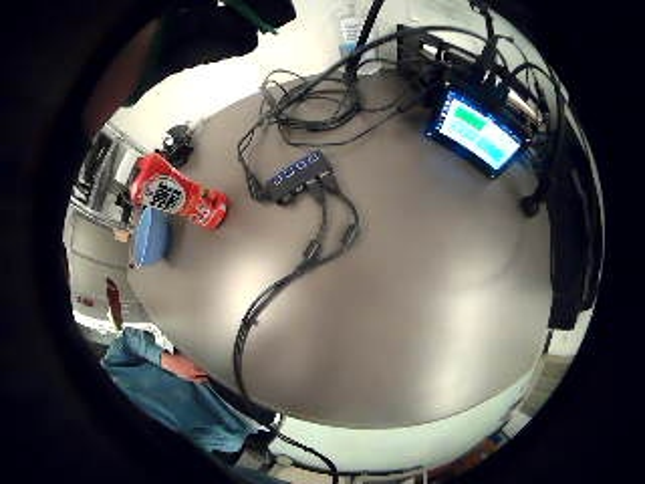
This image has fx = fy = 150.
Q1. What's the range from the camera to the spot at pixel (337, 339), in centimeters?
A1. about 14.6 centimeters

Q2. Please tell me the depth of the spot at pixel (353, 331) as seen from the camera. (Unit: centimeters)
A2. about 14.5 centimeters

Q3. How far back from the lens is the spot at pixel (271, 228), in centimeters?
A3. about 20.1 centimeters

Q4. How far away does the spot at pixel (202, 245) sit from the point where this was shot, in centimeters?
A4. about 22.2 centimeters

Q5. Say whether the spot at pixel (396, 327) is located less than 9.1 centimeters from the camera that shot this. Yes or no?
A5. no

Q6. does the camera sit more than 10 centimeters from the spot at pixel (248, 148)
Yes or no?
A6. yes

